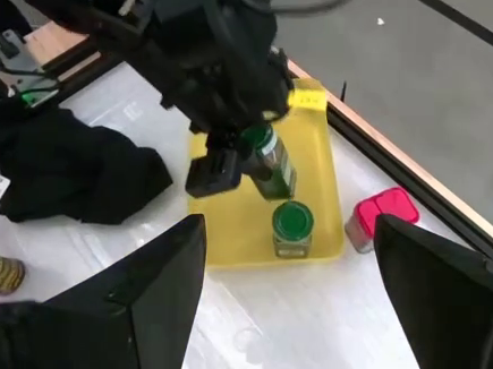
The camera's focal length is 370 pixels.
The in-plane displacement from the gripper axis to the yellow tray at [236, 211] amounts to 4 cm left and 18 cm down.
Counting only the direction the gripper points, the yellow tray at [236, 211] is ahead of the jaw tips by 36 cm.
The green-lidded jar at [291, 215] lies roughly 28 cm from the fingertips.
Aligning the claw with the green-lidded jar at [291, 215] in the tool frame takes 2 cm right and 13 cm down.
